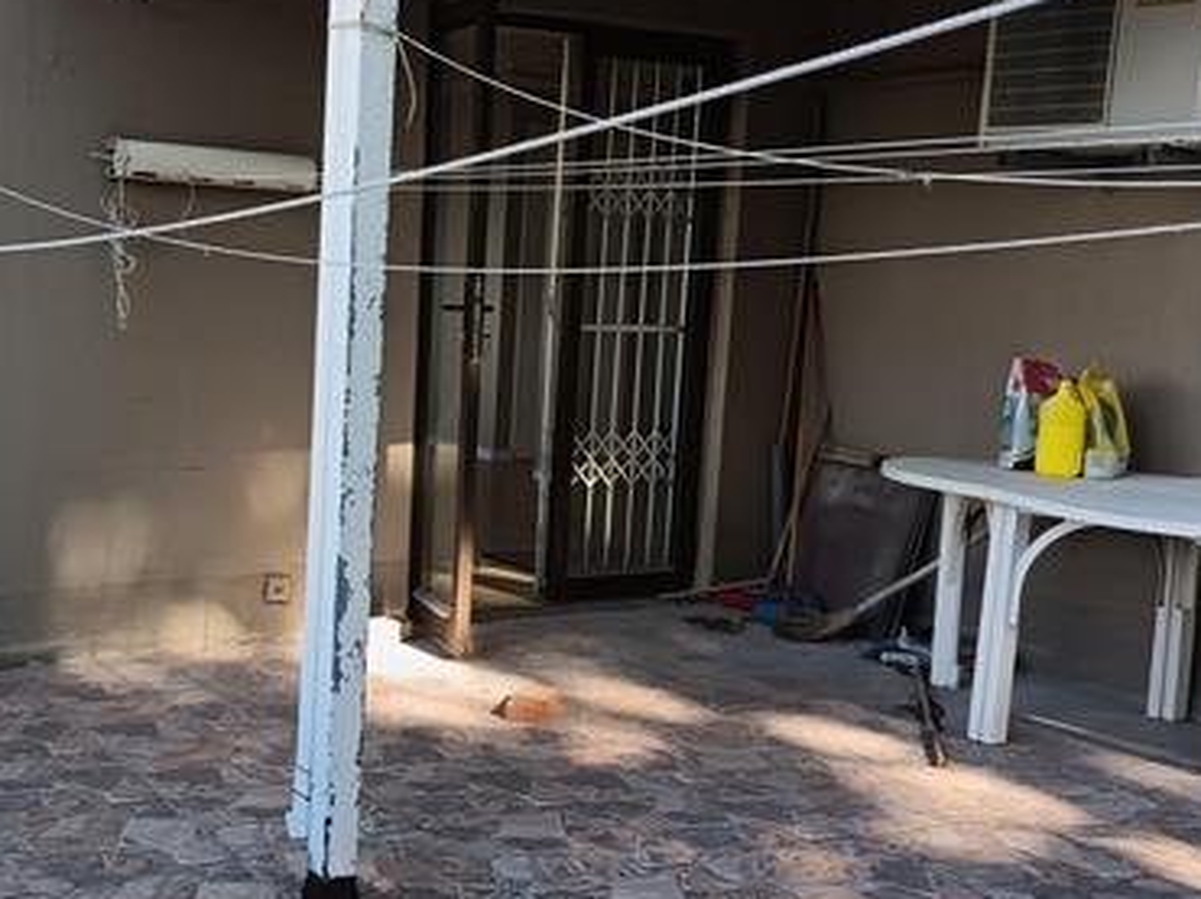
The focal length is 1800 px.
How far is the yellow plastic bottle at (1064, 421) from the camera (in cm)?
527.8
